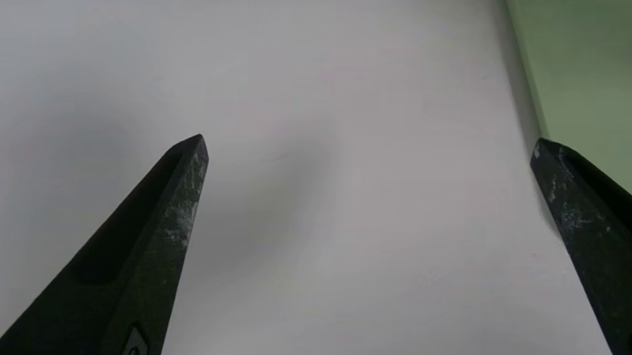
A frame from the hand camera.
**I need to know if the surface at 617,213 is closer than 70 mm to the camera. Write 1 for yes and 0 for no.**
0

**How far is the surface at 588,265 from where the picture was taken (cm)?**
Roughly 9.4 cm.

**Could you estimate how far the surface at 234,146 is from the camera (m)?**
0.258 m from the camera.

